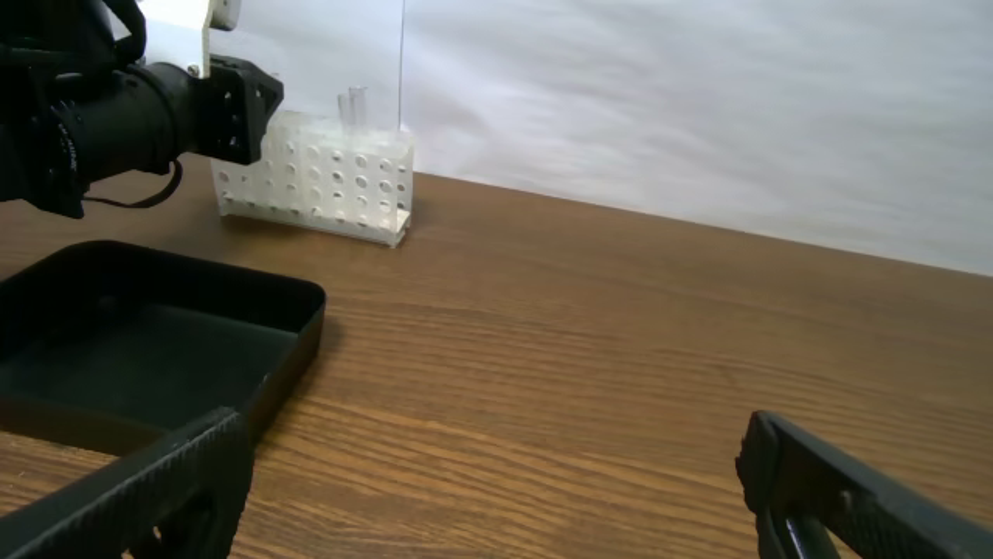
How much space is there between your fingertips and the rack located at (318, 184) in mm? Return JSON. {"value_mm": 421}
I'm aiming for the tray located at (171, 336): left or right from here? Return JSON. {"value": "left"}
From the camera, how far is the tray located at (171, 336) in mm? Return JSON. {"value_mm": 349}
